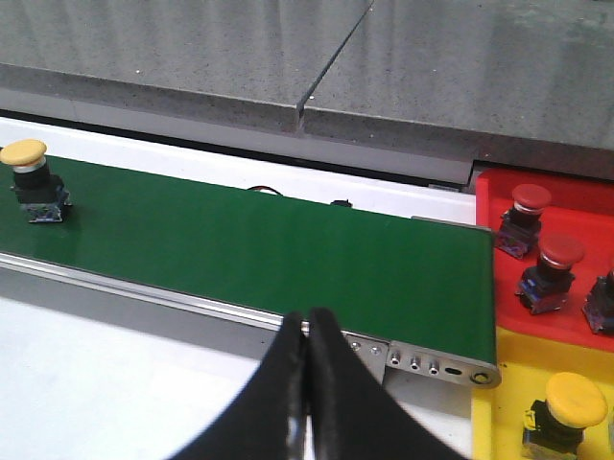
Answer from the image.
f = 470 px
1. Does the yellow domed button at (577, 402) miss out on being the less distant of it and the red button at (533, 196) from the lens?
no
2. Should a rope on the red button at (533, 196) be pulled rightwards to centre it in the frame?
no
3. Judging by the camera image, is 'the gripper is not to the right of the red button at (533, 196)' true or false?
true
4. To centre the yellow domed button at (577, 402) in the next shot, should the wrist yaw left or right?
right
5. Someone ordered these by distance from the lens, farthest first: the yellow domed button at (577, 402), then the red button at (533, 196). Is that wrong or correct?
wrong
